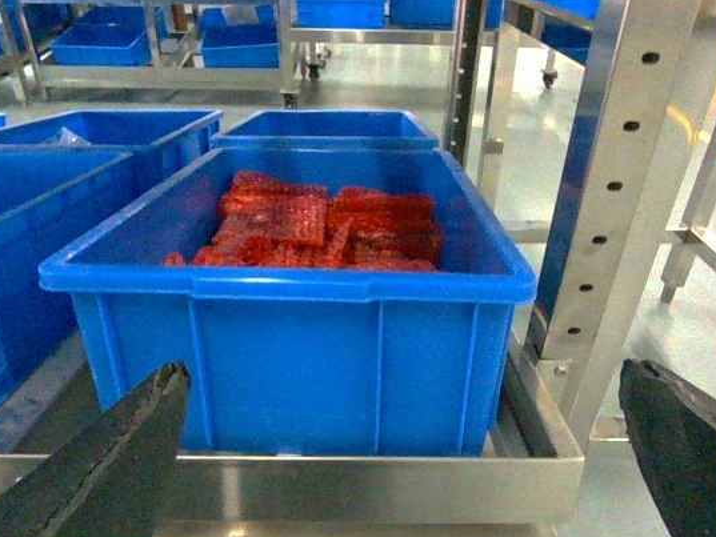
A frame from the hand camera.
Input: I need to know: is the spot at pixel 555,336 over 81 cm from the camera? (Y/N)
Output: N.
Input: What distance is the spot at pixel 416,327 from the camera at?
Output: 38 cm.
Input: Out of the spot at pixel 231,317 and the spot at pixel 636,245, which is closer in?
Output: The spot at pixel 231,317.
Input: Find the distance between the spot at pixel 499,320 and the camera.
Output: 38 cm.
